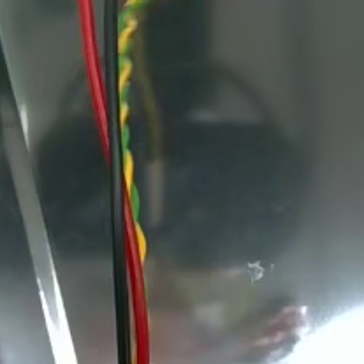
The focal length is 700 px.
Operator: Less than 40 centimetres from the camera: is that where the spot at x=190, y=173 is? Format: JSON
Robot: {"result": true}
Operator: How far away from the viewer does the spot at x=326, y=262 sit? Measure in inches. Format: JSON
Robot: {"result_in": 6.9}
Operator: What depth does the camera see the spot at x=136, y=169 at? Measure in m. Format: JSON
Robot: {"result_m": 0.168}
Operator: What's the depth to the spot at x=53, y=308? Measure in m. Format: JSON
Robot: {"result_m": 0.177}
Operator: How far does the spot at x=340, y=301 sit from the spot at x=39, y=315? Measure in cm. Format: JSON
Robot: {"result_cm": 7.6}
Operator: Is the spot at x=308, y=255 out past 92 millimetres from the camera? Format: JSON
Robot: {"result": true}
